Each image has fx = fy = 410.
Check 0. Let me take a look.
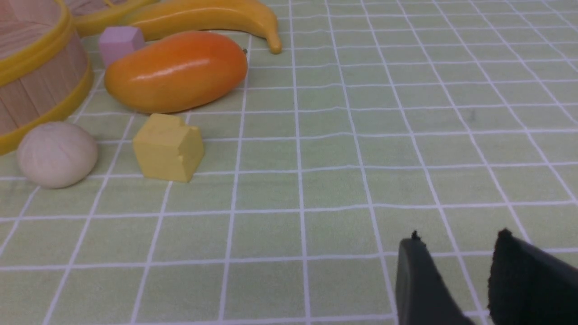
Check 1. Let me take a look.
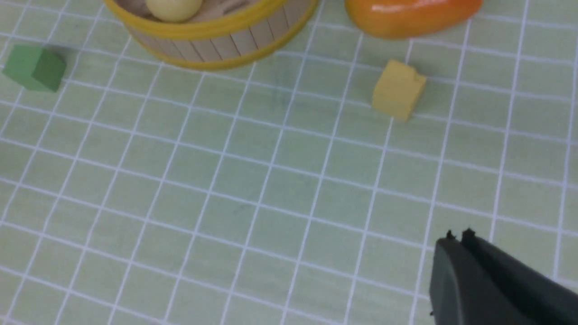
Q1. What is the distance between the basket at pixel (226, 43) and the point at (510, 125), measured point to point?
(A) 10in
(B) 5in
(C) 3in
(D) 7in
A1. (A) 10in

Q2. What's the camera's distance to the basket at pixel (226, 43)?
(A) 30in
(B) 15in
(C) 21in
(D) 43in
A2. (B) 15in

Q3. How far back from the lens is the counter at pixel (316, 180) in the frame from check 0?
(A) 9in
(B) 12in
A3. (B) 12in

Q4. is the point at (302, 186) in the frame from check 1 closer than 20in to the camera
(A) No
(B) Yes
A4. (B) Yes

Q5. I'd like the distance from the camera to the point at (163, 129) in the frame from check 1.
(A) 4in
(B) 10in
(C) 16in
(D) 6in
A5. (C) 16in

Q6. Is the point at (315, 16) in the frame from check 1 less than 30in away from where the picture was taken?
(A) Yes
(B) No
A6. (A) Yes

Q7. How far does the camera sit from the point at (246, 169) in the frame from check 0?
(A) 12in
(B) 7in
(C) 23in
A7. (A) 12in

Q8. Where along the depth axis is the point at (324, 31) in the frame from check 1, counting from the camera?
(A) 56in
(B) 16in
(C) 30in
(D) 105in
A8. (B) 16in

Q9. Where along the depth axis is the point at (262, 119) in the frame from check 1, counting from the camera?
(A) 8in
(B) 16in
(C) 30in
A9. (B) 16in

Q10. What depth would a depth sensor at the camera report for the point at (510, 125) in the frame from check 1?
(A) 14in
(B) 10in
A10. (A) 14in

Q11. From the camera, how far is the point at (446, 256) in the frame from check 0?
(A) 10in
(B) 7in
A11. (A) 10in

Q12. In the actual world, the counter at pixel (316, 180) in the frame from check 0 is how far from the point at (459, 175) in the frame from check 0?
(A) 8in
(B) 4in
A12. (B) 4in

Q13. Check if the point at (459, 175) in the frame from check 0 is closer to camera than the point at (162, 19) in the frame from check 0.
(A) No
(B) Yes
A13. (B) Yes

